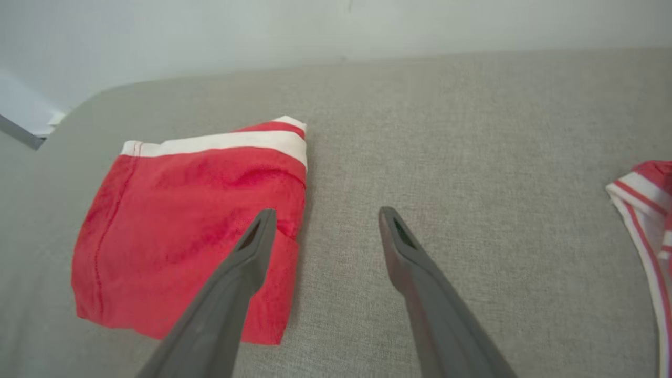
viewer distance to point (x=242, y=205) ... 0.18 m.
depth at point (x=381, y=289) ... 0.17 m.
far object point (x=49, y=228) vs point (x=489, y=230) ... Point (x=49, y=228).
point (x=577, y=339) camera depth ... 0.14 m.
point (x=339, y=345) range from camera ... 0.17 m.
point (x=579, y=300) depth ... 0.14 m.
